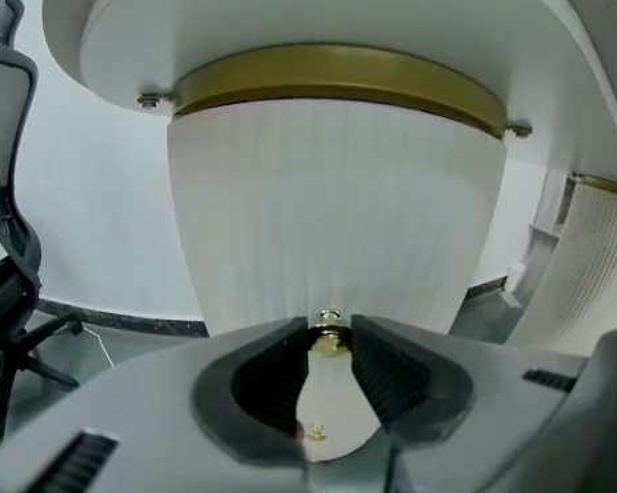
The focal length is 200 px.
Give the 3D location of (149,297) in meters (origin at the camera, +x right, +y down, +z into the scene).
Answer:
(-0.587, 0.201, 0.647)

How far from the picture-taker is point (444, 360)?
0.063 m

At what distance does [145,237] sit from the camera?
53.5 centimetres

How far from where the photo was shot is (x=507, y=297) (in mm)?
843

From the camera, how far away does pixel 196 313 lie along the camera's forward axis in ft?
2.318

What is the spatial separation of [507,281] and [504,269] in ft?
0.338

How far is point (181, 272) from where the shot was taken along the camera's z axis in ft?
1.993

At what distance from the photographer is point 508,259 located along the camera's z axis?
82.0 cm

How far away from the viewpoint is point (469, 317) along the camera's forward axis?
785 mm

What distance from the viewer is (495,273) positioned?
85.1 centimetres

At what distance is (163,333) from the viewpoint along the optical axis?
2.389 ft

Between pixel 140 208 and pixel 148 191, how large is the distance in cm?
6.3

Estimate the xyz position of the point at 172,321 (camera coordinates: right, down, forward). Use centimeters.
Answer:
(-53.5, 30.5, 70.8)

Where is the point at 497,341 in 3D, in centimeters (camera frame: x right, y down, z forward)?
(82.9, 45.8, 64.7)
